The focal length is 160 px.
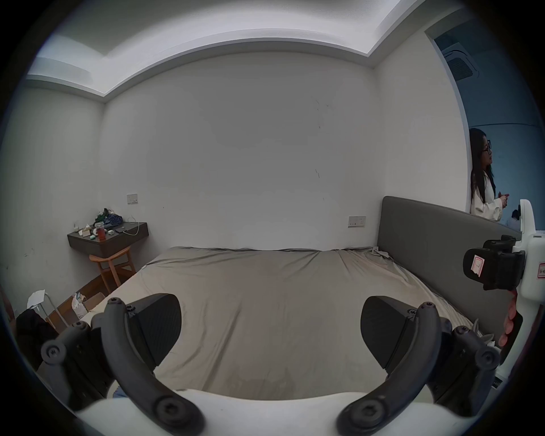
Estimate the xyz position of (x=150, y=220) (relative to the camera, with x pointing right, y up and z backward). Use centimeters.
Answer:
(-119.4, -1.8, -129.4)

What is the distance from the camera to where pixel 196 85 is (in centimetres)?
101.5

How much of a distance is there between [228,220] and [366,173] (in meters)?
1.256

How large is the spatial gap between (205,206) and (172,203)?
0.342 m

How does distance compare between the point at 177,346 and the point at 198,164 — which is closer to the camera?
the point at 177,346

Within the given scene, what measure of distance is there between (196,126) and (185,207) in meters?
0.700

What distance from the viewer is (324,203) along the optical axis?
127.9cm

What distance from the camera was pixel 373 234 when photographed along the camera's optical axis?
1349mm

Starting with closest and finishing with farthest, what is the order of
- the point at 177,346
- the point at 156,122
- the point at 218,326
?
the point at 177,346 < the point at 218,326 < the point at 156,122

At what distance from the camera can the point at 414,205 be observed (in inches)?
33.33

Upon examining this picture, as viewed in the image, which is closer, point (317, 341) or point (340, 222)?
point (317, 341)

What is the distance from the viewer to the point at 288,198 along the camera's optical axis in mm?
1268

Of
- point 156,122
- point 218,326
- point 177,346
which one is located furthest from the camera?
point 156,122

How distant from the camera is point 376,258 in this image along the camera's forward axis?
1.135 meters

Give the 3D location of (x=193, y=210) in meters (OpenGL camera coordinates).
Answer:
(-0.679, 0.067, -1.278)

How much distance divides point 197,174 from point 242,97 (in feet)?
2.457

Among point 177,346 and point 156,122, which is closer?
point 177,346

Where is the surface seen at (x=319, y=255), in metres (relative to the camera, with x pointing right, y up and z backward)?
(0.384, -0.302, -1.259)

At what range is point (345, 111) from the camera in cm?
109.8

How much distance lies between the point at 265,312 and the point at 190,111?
1.574 meters

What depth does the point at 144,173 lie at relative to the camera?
3.892ft

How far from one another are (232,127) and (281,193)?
66.7 cm

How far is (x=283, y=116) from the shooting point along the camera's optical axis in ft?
3.663
